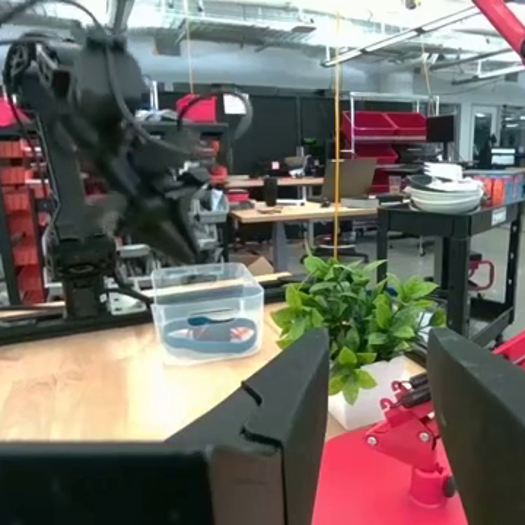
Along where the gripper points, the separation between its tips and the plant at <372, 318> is 260 millimeters.
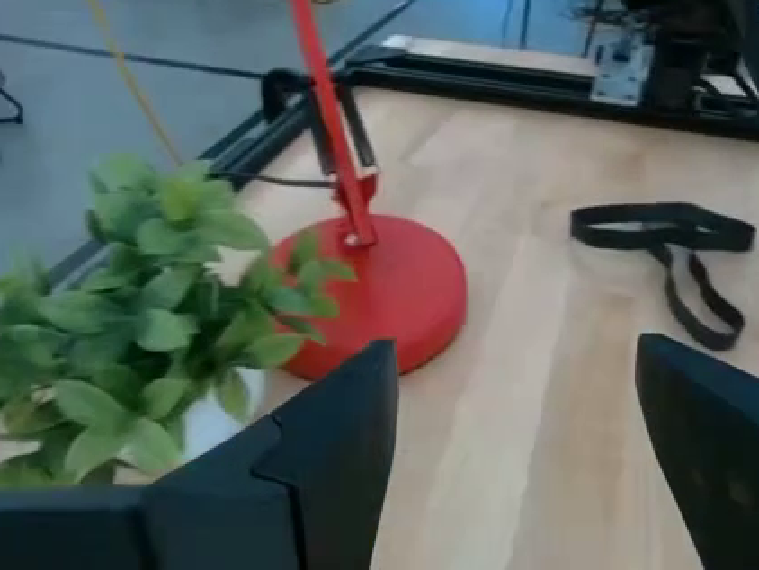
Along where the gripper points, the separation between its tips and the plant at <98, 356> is 91 millimeters.
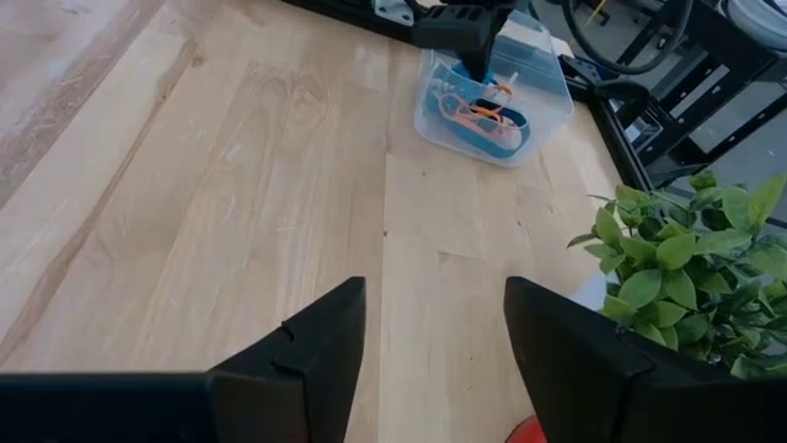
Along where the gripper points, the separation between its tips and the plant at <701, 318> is 96 millimeters.
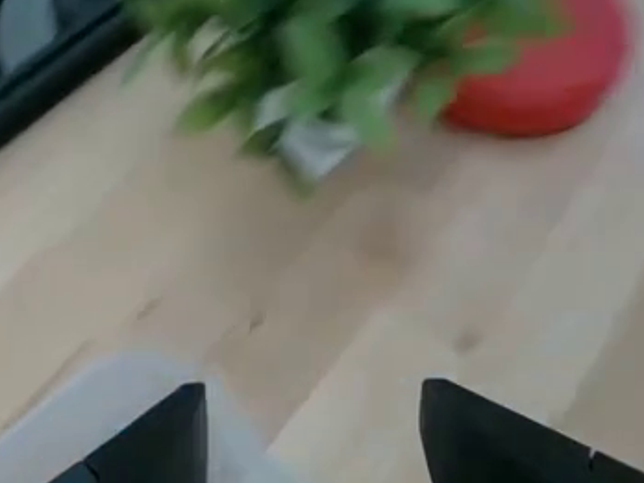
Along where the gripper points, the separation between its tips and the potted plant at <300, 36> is 125 millimeters.
